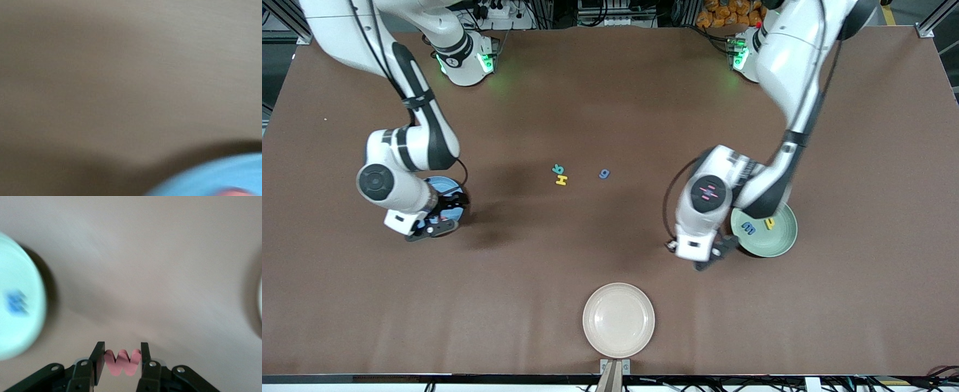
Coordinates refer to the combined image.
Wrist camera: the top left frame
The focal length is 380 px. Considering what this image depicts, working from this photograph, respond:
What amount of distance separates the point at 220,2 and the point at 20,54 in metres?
0.108

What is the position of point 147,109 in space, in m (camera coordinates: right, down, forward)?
(0.009, 0.006, 0.208)

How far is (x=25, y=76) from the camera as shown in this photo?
8.02 inches

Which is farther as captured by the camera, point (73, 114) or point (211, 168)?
point (73, 114)

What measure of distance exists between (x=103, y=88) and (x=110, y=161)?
4.2 cm

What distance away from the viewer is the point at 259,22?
0.661 ft

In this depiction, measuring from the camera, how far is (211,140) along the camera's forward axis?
0.694 ft

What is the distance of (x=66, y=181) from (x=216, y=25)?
0.120m

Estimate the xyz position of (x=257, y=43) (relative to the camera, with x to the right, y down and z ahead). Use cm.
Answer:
(6.7, -2.9, 20.3)

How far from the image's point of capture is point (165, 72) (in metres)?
0.205

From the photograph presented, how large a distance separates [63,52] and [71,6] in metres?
0.024

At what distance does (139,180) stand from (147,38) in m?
0.080

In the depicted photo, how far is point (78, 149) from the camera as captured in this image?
211mm

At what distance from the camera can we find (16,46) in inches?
7.92

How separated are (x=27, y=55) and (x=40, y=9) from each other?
0.025m

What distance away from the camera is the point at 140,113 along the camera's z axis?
0.208 metres

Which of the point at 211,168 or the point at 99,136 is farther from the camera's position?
the point at 99,136

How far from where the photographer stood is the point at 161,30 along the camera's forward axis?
0.660 ft

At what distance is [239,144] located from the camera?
21.2cm

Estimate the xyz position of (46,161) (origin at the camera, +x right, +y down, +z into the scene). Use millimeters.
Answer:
(-48, 36, 212)
